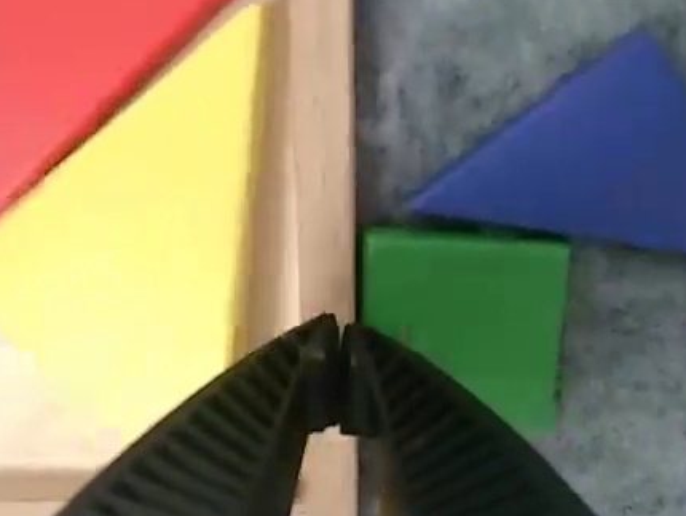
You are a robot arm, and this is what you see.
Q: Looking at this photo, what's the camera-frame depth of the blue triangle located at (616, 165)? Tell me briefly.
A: 4.6 inches.
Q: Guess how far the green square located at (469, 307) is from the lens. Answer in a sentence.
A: I'd estimate 4.9 inches.
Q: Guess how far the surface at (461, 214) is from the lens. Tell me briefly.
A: Somewhere near 4.8 inches.
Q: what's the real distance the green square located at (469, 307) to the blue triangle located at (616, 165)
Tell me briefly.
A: About 1.3 inches apart.
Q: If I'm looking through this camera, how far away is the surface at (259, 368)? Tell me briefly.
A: About 4.3 inches from the camera.
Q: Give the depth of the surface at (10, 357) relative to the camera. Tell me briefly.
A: 5.6 inches.
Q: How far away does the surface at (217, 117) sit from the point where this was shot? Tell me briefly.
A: Approximately 4.8 inches.
